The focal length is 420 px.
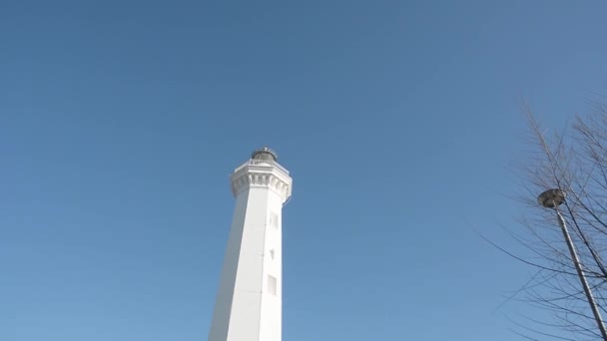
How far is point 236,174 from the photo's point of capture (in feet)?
102

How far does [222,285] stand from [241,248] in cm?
244

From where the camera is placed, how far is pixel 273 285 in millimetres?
25219

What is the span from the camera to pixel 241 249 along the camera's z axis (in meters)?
25.8

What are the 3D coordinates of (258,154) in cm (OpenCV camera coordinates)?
(-373, -135, 3431)

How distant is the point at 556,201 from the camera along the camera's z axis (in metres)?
6.66

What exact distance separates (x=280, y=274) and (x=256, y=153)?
1171cm

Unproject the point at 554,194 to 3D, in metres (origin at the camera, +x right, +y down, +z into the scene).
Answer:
(4.00, 0.39, 6.65)

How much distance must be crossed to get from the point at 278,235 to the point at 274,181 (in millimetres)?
4262

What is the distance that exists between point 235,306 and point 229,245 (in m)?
4.83

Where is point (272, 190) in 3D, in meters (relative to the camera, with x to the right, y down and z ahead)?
(-2.27, 1.48, 30.12)

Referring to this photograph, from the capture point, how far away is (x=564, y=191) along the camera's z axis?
21.2 feet

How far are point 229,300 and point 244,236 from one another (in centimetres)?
435

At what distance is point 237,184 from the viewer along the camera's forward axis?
31.0 metres

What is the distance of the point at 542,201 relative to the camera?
6.91 metres

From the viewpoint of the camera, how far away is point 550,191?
6730 mm

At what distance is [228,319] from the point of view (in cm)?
2261
